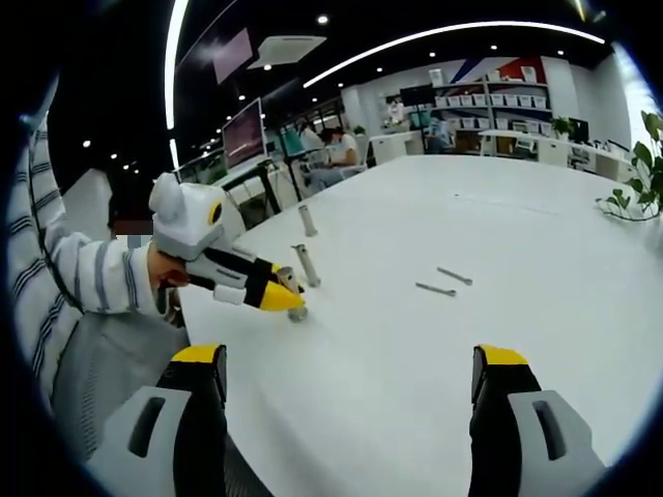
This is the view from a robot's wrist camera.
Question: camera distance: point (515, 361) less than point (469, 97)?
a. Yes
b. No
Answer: a

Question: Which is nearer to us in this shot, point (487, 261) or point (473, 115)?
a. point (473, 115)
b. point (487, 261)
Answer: b

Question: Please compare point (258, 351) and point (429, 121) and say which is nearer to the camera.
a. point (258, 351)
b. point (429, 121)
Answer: a

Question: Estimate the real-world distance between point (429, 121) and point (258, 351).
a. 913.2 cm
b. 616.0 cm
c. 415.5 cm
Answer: c

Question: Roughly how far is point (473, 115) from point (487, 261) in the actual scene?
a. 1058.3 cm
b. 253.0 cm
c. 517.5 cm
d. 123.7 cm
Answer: c

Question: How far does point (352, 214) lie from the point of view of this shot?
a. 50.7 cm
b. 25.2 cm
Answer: a

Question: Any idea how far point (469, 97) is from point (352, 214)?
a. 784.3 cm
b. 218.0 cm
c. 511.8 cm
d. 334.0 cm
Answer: c

